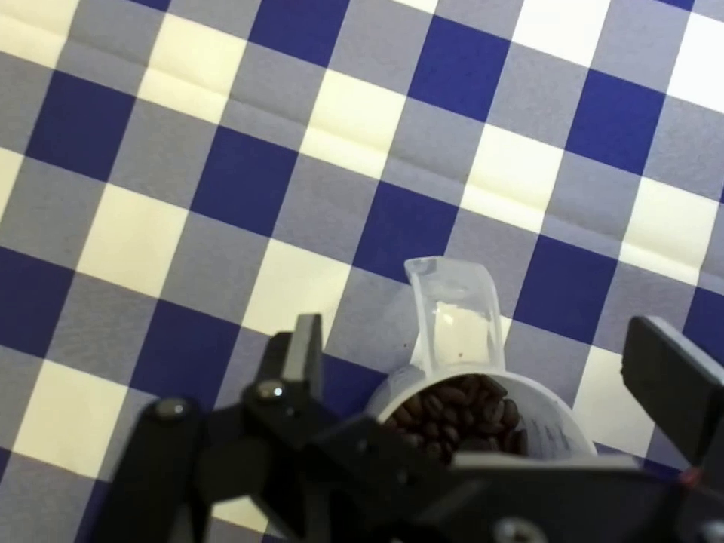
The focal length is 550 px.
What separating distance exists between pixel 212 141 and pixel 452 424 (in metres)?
0.171

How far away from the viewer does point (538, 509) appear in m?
0.080

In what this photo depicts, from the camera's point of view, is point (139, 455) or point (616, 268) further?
point (616, 268)

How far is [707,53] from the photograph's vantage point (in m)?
0.275

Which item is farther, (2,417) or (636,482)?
(2,417)

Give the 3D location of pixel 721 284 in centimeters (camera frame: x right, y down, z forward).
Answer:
(17.5, 0.6, 26.9)

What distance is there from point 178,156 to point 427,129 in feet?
0.395

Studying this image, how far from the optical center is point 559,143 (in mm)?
270

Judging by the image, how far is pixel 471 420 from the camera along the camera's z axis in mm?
228

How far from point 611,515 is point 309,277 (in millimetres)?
192

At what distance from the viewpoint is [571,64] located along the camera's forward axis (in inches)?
10.73

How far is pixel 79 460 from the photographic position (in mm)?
256

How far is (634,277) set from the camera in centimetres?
26.8

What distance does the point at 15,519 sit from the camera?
25.3 cm

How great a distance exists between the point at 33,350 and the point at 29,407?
0.086 feet

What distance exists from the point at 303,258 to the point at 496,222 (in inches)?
3.72

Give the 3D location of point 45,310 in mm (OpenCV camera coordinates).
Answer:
(-147, 18, 259)

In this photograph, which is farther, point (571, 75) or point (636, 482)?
point (571, 75)

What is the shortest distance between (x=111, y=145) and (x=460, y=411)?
0.663 ft

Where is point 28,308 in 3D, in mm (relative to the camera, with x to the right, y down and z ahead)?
(-155, 17, 259)

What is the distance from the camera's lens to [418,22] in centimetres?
27.2
